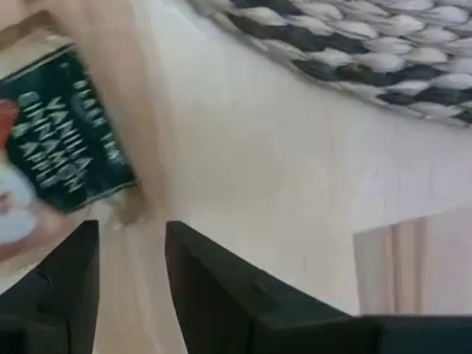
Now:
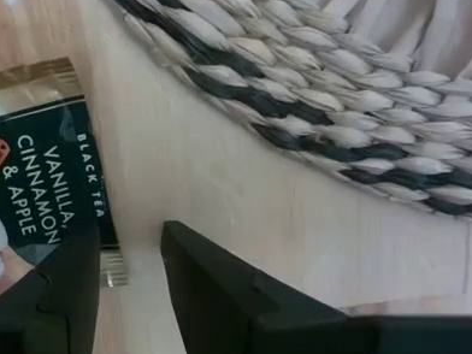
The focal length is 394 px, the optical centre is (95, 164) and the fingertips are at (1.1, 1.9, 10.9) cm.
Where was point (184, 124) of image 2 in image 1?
[228, 67]
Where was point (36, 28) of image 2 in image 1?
out of view
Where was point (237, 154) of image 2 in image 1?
[280, 91]
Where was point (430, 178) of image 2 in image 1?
[463, 93]
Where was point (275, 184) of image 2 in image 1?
[318, 113]
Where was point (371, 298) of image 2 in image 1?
[411, 214]
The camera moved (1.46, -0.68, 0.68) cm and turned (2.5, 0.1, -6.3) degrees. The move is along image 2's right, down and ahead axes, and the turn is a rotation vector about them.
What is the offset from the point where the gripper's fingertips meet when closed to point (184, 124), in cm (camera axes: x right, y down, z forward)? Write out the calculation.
Match in image 1: (228, 67)
Lens distortion: small
Corrected for the turn = (228, 67) rotated by (-2.5, -0.1, 6.3) degrees = (235, 100)
Shift in x = 235 - 184 = 51 px
Pixels from centre = 235 - 95 = 140 px
Depth = (focal length × move right - pixels from centre × move ahead) / shift = (394 × 1.46 - 140 × 0.68) / 51 = (575.24 - 95.2) / 51 = 480.04 / 51 = 9.4 cm
Right of the camera = (x - centre x) × depth / focal length = (184 - 95) × 9.4 / 394 = 2.1 cm
Down from the camera = (y - centre y) × depth / focal length = (124 - 164) × 9.4 / 394 = -1.0 cm
From the fingertips = (right, down, depth) - fingertips = (2.1, -1.0, 9.4) - (1.1, 1.9, 10.9) = (1.0, -2.9, -1.5) cm
Is that point where the fingertips would close? no
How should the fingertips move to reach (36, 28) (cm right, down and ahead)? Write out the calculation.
Match in image 1: out of view, so can't triangulate
Depth ≈ 8.9 cm
Right of the camera = (x - centre x) × depth / focal length = (36 - 95) × 8.9 / 394 = -1.3 cm
Down from the camera = (y - centre y) × depth / focal length = (28 - 164) × 8.9 / 394 = -3.1 cm
From the fingertips = (right, down, depth) - fingertips = (-1.3, -3.1, 8.9) - (1.1, 1.9, 10.9) = (-2.4, -5.0, -2.0) cm
Is that point where the fingertips would close? no
